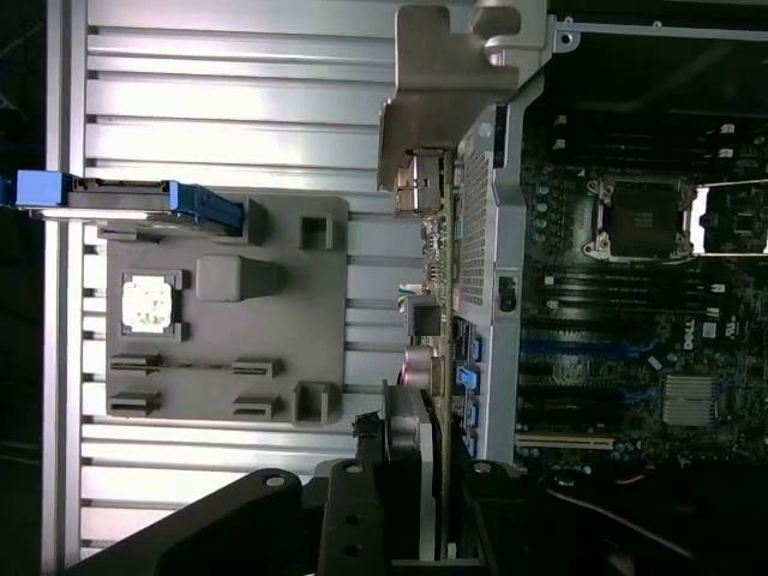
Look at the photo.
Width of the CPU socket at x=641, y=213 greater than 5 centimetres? yes
